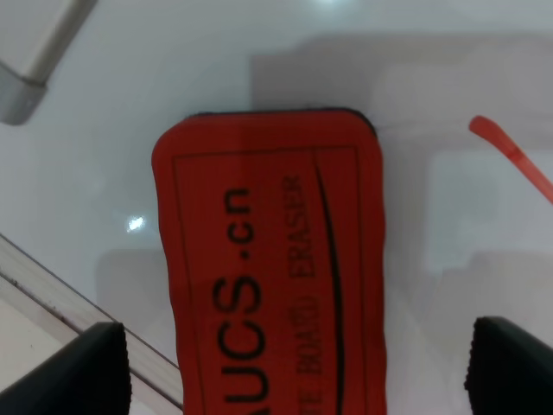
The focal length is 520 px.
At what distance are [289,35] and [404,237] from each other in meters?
0.065

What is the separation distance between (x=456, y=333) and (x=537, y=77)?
7.6 centimetres

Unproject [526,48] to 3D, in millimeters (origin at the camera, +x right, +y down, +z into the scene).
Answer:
(63, -39, 134)

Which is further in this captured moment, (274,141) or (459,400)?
(459,400)

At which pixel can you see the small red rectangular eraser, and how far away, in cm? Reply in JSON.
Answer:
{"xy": [269, 251], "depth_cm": 13.3}

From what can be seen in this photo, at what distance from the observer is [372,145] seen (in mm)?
126

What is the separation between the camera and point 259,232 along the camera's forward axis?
132mm

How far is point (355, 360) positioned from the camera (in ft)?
0.459

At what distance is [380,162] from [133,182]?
0.238ft

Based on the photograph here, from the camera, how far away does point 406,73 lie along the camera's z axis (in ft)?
0.454

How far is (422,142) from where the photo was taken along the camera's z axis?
0.469ft

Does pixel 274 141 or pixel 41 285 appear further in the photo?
pixel 41 285

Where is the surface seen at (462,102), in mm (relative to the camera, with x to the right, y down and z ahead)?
(49, -27, 139)

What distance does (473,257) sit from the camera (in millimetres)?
151

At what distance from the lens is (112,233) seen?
0.160m

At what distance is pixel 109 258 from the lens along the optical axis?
0.532 ft

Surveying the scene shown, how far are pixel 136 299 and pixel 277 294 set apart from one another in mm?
53
